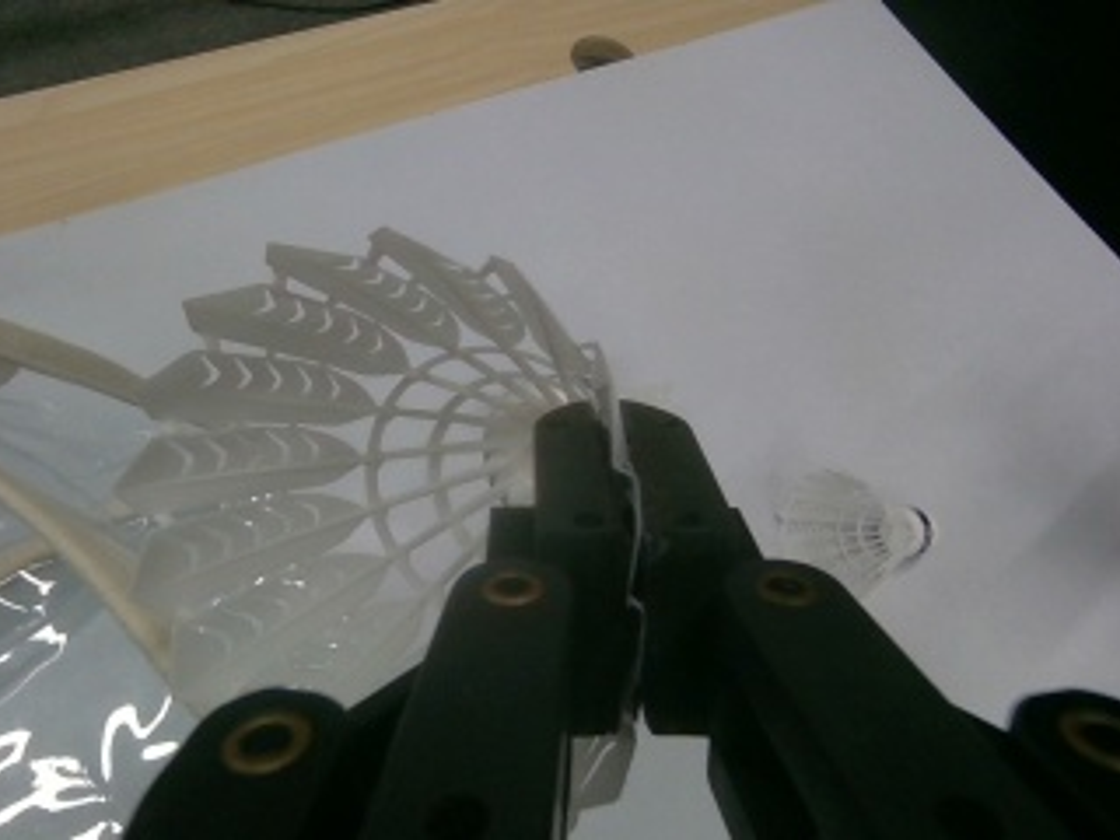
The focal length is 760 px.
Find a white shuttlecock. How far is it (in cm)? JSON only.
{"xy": [859, 533], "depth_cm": 39.7}
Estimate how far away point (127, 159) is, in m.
0.40
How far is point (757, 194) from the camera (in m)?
0.48
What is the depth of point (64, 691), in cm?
28.6
